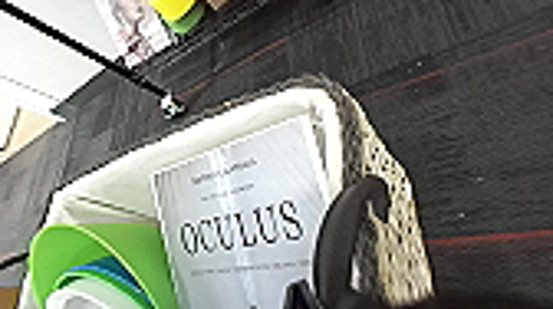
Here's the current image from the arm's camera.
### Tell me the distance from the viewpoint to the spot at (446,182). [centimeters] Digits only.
51.0

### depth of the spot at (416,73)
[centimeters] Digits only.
60.2

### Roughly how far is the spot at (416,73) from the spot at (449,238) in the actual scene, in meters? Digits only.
0.335

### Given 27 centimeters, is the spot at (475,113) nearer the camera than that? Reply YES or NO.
NO

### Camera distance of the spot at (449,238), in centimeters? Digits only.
48.1

